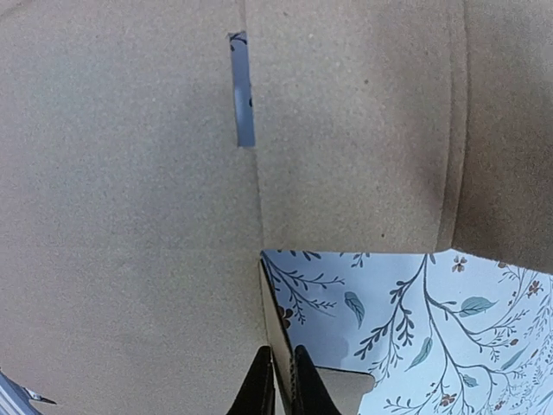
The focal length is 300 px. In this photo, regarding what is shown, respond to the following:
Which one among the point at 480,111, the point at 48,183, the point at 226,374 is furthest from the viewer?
the point at 226,374

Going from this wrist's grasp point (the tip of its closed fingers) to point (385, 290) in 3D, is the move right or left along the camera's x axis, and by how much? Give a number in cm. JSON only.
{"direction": "right", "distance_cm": 5.5}

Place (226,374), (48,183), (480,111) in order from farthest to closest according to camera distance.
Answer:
(226,374) > (48,183) > (480,111)

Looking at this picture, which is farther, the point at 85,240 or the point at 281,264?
the point at 281,264

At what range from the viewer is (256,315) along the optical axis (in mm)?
110

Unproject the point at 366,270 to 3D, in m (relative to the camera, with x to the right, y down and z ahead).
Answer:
(0.044, 0.031, 0.138)

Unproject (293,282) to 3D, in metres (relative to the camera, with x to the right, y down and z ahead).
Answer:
(0.007, 0.036, 0.138)

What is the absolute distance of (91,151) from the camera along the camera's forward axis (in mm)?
93

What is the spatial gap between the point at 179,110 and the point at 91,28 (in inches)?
2.13

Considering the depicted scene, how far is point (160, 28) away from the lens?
8.7cm

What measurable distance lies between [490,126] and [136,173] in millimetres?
118

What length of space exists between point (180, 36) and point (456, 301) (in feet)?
0.63

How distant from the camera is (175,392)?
0.393ft

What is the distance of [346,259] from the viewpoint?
136 mm

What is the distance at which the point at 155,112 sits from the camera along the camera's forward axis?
9.2cm

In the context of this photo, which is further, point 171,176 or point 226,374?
point 226,374

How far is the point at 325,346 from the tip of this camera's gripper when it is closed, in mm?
64

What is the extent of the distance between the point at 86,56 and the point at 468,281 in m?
0.22

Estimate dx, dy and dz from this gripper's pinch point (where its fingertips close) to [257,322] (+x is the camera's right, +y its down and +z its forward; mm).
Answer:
(-9, -7, 18)

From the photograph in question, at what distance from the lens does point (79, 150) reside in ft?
0.30

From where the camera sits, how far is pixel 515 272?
146mm

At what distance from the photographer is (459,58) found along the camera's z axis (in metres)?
0.07

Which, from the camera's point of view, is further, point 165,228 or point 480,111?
point 165,228

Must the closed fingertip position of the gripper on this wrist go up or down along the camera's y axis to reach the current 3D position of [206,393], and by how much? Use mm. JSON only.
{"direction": "down", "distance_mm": 38}

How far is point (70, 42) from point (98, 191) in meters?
0.06

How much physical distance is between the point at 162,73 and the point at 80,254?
7.8cm

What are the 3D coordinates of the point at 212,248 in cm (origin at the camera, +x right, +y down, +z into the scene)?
(-2.3, 1.5, 10.3)
